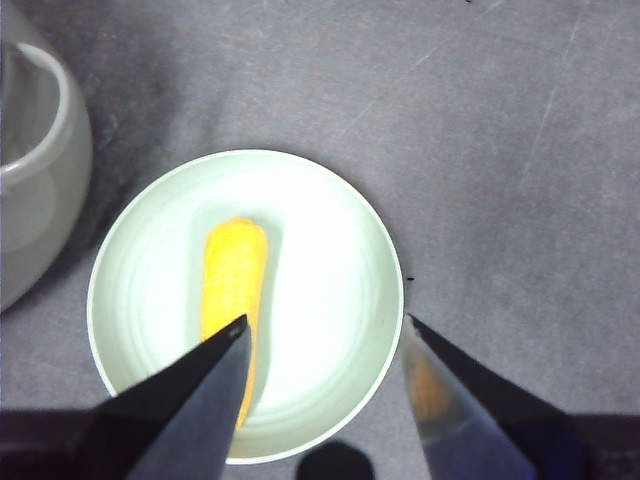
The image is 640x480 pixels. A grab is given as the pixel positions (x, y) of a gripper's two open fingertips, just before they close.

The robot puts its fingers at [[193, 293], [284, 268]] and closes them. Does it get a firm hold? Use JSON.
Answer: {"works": true}

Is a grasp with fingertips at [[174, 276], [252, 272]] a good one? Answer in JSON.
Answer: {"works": false, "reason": "finger_hits_object"}

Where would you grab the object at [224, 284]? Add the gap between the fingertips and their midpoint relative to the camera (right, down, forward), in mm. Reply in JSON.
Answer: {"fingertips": [[194, 278], [282, 277]], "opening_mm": 60, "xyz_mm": [-61, 27, 310]}

